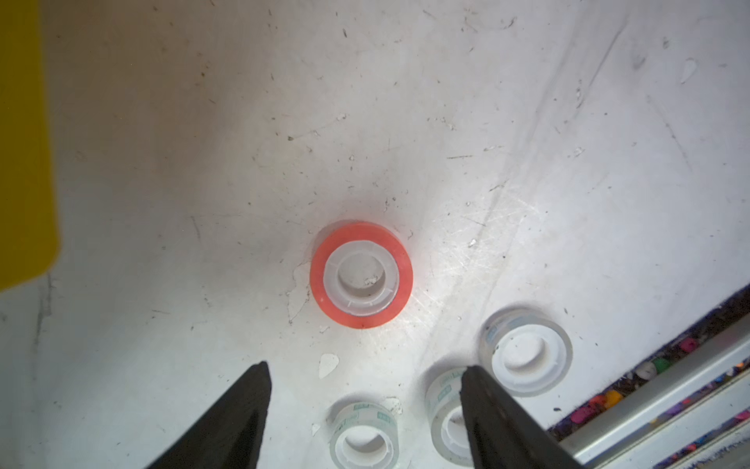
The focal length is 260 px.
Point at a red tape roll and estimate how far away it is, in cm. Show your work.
Location: (358, 231)
Edge pixels: (325, 239), (398, 313)
Size in the image = sqrt((398 - 325)**2 + (313 - 239)**2) = 104 px
True size ~ 5.4 cm
Distance = focal length * true size / size in the image = 260 * 5.4 / 104 = 13.5 cm
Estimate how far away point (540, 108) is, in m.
0.125
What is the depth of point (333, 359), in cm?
15.9
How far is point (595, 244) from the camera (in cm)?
13.8
